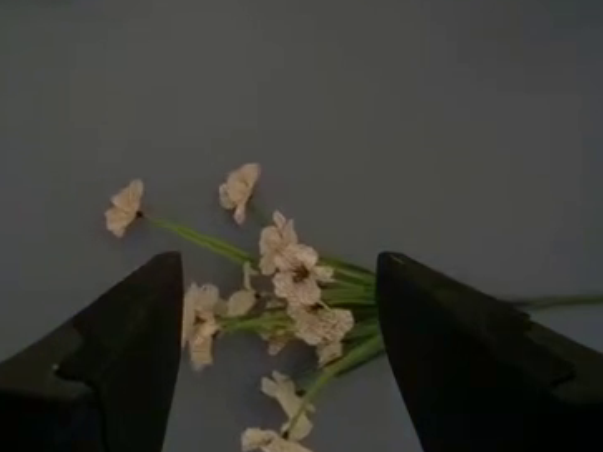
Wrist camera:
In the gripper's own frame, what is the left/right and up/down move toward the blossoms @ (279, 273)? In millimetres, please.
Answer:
right: 13 mm, down: 81 mm
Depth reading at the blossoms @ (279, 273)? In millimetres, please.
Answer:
276 mm
